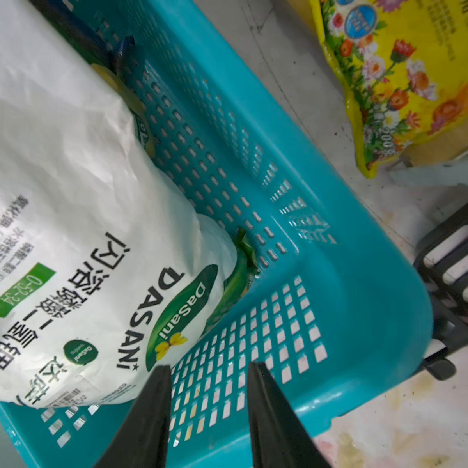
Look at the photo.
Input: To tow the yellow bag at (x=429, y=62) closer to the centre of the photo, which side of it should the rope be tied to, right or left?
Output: left
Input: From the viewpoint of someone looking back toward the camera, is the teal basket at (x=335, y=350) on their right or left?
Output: left
